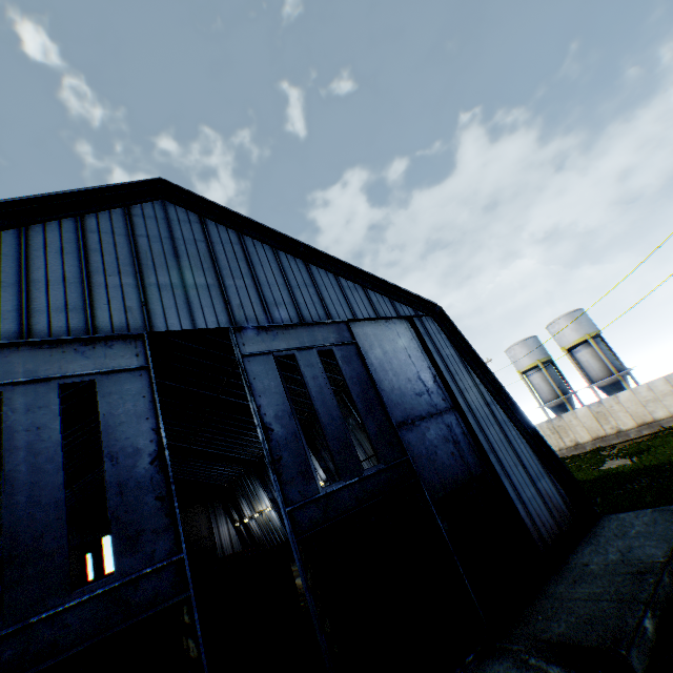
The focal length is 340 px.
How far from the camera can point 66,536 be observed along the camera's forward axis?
20.8 feet

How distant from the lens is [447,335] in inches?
637

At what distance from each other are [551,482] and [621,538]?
2895 millimetres

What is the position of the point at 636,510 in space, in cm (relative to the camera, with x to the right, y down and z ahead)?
(1177, 682, 1320)

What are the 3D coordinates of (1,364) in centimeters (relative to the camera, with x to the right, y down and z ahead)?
(-722, 60, 726)

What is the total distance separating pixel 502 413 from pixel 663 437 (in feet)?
55.9

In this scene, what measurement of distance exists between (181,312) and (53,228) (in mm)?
4191

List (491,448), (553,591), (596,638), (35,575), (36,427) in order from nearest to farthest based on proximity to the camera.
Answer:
1. (35,575)
2. (36,427)
3. (596,638)
4. (553,591)
5. (491,448)

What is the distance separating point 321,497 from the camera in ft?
29.6

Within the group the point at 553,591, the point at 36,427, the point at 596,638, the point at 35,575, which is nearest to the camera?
the point at 35,575

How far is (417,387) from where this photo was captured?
13367 mm

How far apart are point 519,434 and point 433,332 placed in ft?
19.1

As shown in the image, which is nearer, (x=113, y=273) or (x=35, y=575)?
(x=35, y=575)

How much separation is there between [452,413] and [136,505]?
36.0ft

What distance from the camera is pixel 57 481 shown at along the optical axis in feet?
22.0

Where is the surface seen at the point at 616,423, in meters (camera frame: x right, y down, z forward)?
(24.23, 7.50, 29.09)

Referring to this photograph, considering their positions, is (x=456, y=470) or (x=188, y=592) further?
(x=456, y=470)

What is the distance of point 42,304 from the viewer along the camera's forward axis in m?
8.42

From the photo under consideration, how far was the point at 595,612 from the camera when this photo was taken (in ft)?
27.9

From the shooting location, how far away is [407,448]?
1149cm

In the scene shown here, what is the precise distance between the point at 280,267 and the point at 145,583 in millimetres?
10178

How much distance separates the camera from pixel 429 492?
11.0m
